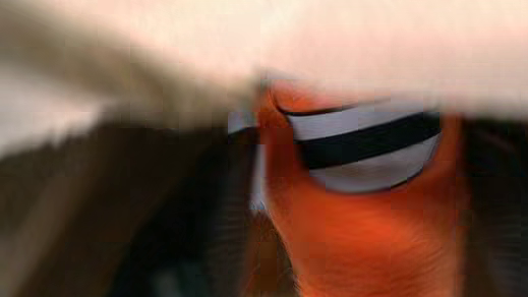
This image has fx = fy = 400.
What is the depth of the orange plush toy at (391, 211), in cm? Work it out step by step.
Actual span ≈ 4.4 cm
Edges: (269, 211), (461, 211)
Span in pixels = 461 - 269 = 192 px
Depth = focal length × actual span / span in pixels = 400 × 4.4 / 192 = 9.2 cm
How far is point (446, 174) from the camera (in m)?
0.089
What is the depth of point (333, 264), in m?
0.089
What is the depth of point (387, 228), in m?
0.086
